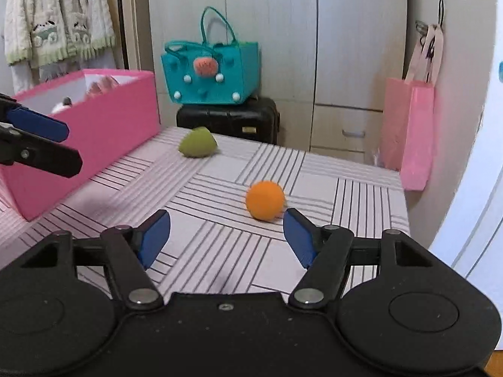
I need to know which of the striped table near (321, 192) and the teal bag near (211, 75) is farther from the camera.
As for the striped table near (321, 192) and the teal bag near (211, 75), the farther away is the teal bag.
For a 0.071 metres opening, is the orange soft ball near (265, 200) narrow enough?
Yes.
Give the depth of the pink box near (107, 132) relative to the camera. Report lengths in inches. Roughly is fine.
Along the camera's viewing axis, the pink box near (107, 132) is 15 inches out.
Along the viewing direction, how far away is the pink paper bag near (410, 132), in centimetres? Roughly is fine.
The pink paper bag near (410, 132) is at a depth of 56 centimetres.
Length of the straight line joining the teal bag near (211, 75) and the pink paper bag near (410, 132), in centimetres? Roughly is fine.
The Euclidean distance from the teal bag near (211, 75) to the pink paper bag near (410, 132) measures 66 centimetres.
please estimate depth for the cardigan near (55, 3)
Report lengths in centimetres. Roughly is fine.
The cardigan near (55, 3) sits 94 centimetres from the camera.
